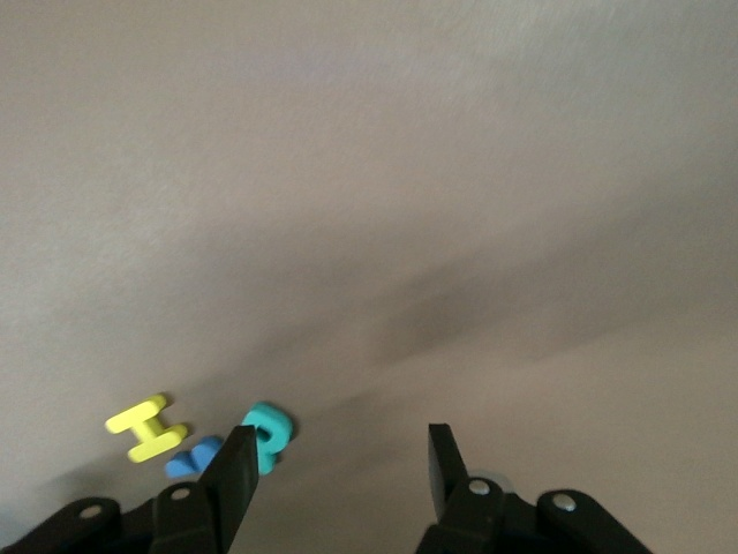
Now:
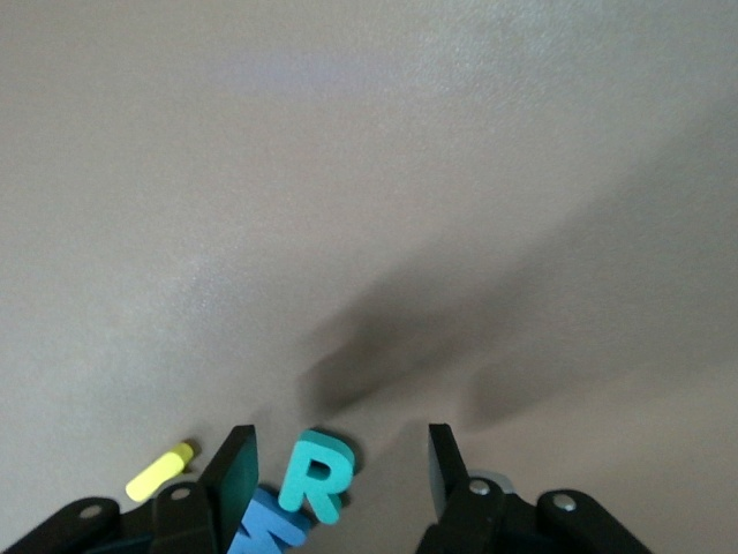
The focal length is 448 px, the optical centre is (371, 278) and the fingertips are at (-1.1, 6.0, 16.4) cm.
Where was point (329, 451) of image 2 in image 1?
[273, 422]
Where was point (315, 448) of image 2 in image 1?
[262, 418]
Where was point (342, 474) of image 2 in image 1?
[280, 439]
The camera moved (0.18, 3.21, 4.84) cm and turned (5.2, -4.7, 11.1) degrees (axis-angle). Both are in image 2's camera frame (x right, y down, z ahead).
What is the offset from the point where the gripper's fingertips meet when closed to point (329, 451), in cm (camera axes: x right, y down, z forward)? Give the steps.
Match in image 1: (273, 422)
Lens distortion: small
Corrected for the turn = (273, 422) rotated by (-5.2, 4.7, -11.1) degrees = (342, 479)
Shift in y = 479 − 451 = 28 px
Pixels from centre = 479 − 278 = 201 px
Depth = (focal length × move down − pixels from centre × move ahead) / shift = (448 × 3.21 − 201 × 4.84) / 28 = (1438.08 − 972.84) / 28 = 465.24 / 28 = 16.6 cm
Right of the camera = (x − centre x) × depth / focal length = (329 − 371) × 16.6 / 448 = -1.6 cm
Down from the camera = (y − centre y) × depth / focal length = (451 − 278) × 16.6 / 448 = 6.4 cm
Offset = (right, down, depth) − fingertips = (-1.6, 6.4, 16.6) − (-1.1, 6.0, 16.4) = (-0.5, 0.4, 0.2) cm
Is that point where the fingertips would close? yes
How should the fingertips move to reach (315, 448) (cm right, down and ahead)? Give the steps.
Match in image 1: (262, 418)
Lens distortion: small
Corrected for the turn = (262, 418) rotated by (-5.2, 4.7, -11.1) degrees = (330, 477)
Shift in y = 477 − 448 = 29 px
Pixels from centre = 477 − 278 = 199 px
Depth = (focal length × move down − pixels from centre × move ahead) / shift = (448 × 3.21 − 199 × 4.84) / 29 = (1438.08 − 963.16) / 29 = 474.92 / 29 = 16.4 cm
Right of the camera = (x − centre x) × depth / focal length = (315 − 371) × 16.4 / 448 = -2.0 cm
Down from the camera = (y − centre y) × depth / focal length = (448 − 278) × 16.4 / 448 = 6.2 cm
Offset = (right, down, depth) − fingertips = (-2.0, 6.2, 16.4) − (-1.1, 6.0, 16.4) = (-0.9, 0.2, 0.0) cm
Is that point where the fingertips would close? yes
